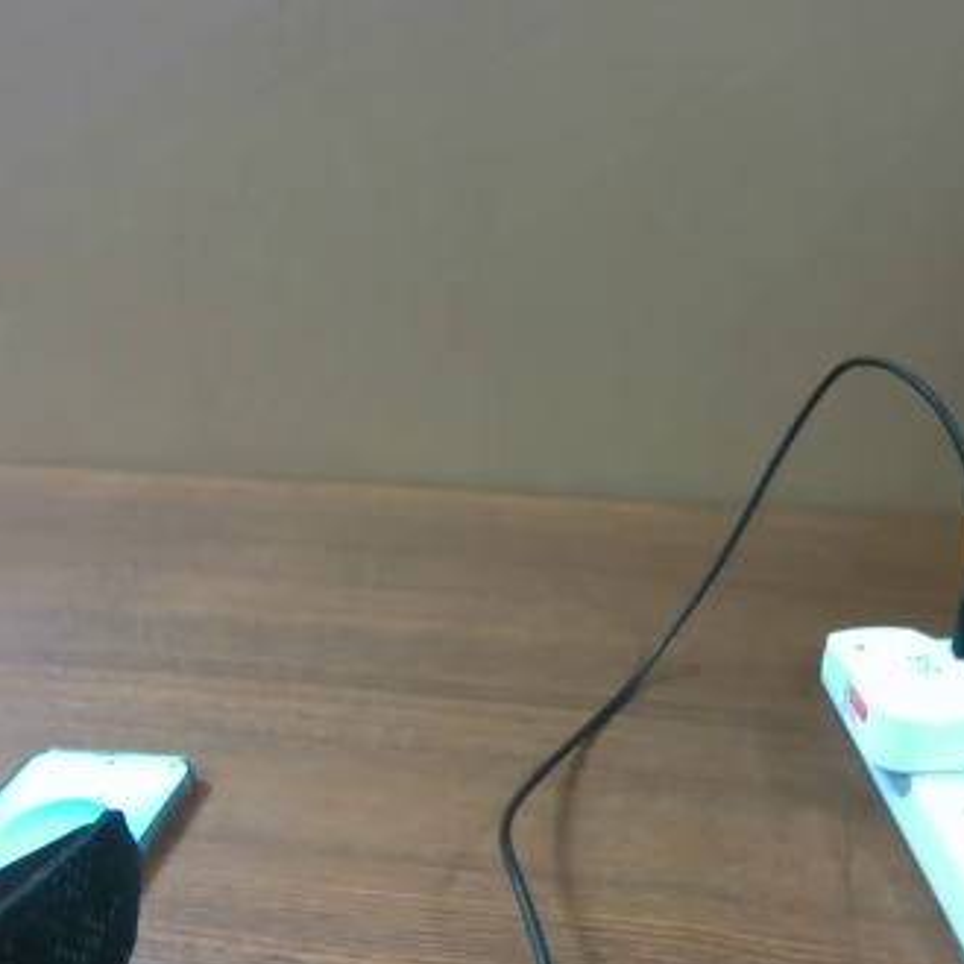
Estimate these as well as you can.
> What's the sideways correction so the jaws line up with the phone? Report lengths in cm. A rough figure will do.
20 to the left
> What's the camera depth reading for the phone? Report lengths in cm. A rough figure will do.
36
